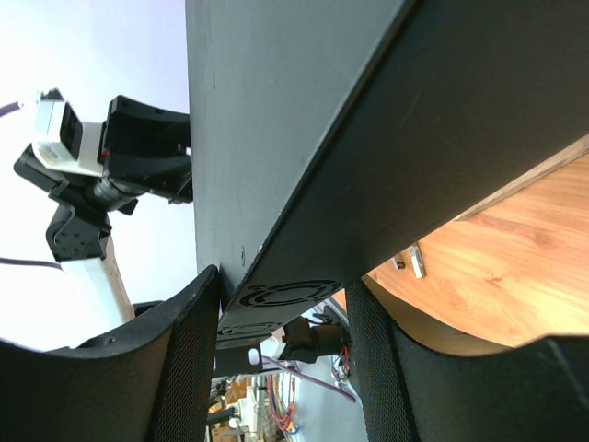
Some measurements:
### Determine whether the point at (262, 99) is located at a distance greater than 7 inches from the camera. Answer yes or no.
No

### I'd like the distance from the camera to the point at (429, 213). Report lengths in inches. Reply in plain English.
Roughly 3.3 inches.

### Taking depth into account, what's the distance between the point at (143, 148) and the point at (207, 17)? Report lengths in inches. Reply in plain English.
About 8.4 inches.

### Range to the point at (108, 284)? Report lengths in inches. Reply in plain English.
Its depth is about 19.5 inches.

### Compared with the point at (355, 192), is the point at (216, 115) closer to the camera? Answer yes or no.
No

### Relative to the camera, is the point at (207, 17) nearer than the point at (143, 148)? Answer yes or no.
Yes

### What distance separates the point at (262, 99) from the point at (355, 192)? Report lengths in inches. Reply in plain English.
Around 1.3 inches.

